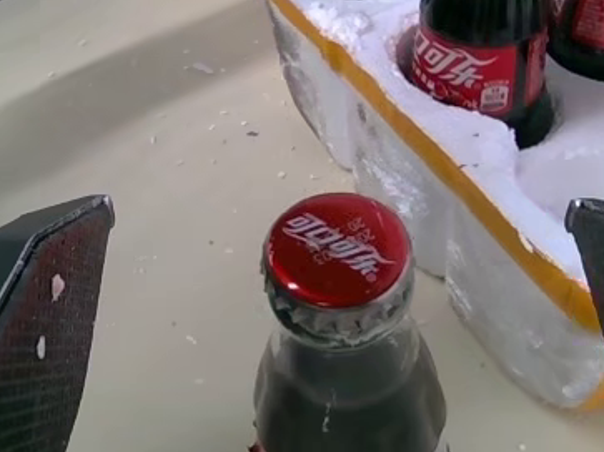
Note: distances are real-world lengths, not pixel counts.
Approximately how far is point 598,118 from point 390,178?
0.290 ft

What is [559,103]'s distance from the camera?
0.288m

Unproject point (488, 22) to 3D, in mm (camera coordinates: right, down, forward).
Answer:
(70, -77, 247)

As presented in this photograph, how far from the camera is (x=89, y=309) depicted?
9.0 centimetres

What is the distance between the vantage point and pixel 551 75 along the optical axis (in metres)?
0.295

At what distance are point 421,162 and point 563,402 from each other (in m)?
0.108

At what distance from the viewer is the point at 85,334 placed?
0.292 ft

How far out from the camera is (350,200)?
137mm

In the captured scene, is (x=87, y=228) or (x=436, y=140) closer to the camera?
(x=87, y=228)

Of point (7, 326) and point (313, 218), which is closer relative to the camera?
point (7, 326)

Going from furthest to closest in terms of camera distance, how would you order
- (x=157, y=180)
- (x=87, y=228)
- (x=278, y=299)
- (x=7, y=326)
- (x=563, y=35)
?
(x=157, y=180), (x=563, y=35), (x=278, y=299), (x=87, y=228), (x=7, y=326)

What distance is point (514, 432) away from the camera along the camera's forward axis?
0.274m

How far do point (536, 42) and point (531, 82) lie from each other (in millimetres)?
18

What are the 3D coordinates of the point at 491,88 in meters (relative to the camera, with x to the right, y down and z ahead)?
(0.076, -0.055, 0.267)

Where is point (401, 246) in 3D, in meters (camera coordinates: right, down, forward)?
(0.019, 0.004, 0.128)

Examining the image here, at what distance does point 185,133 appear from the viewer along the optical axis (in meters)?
0.399

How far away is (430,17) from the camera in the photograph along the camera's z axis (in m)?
0.256

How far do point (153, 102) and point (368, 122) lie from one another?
19.1 centimetres

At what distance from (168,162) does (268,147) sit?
60mm

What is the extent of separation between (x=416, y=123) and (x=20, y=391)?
199mm

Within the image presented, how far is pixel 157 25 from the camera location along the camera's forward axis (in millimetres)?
484

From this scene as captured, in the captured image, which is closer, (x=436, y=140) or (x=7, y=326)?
(x=7, y=326)

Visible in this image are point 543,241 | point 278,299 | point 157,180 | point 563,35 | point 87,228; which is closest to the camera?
point 87,228
